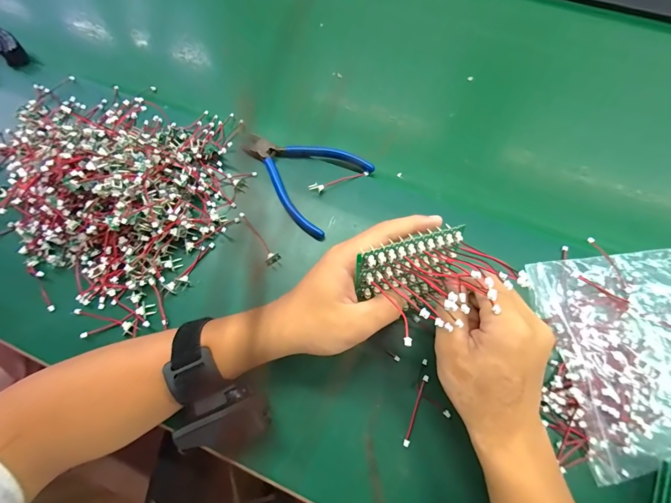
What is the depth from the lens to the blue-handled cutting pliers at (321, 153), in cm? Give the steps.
Edges: (244, 147), (374, 170)
Actual size across the view ≈ 14.3 cm
Size in the image = √((374 - 244)² + (170 - 147)²) = 132 px
Focal length ≈ 330 px
Depth = focal length × actual size / size in the image = 330 × 14.3 / 132 = 35.8 cm
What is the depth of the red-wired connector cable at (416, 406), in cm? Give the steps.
Edges: (426, 374), (404, 447)
Actual size across the view ≈ 6.4 cm
Size in the image = √((426 - 404)² + (447 - 374)²) = 76 px
Depth = focal length × actual size / size in the image = 330 × 6.4 / 76 = 27.8 cm
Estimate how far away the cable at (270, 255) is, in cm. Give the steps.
Edges: (243, 213), (272, 266)
Actual size across the view ≈ 6.2 cm
Size in the image = √((272 - 243)² + (266 - 213)²) = 60 px
Depth = focal length × actual size / size in the image = 330 × 6.2 / 60 = 34.1 cm
